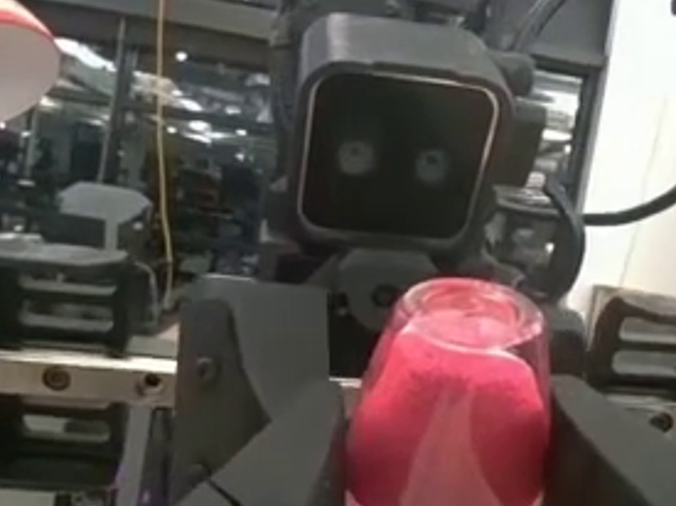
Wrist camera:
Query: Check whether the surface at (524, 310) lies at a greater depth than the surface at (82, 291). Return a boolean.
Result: False
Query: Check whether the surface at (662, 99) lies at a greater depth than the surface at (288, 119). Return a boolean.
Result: True
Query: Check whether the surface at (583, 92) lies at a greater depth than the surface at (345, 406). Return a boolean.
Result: True
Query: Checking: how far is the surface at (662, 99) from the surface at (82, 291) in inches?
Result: About 171.0 in
